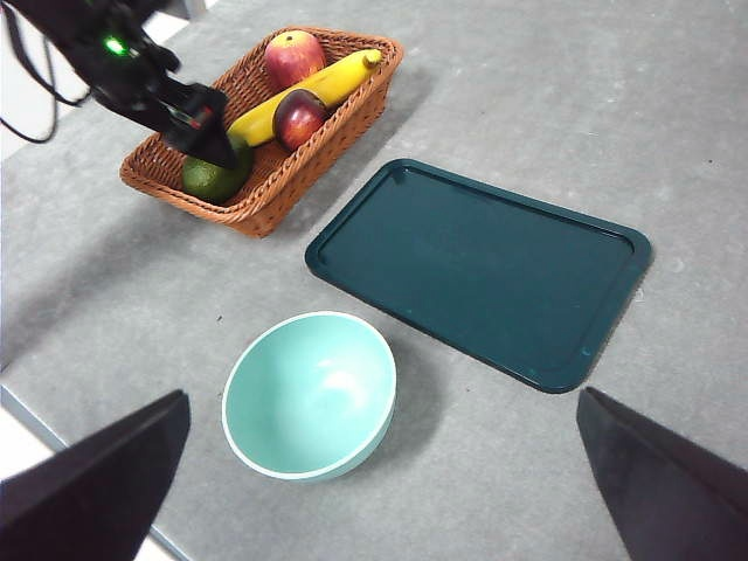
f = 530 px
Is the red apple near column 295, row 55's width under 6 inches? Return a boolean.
true
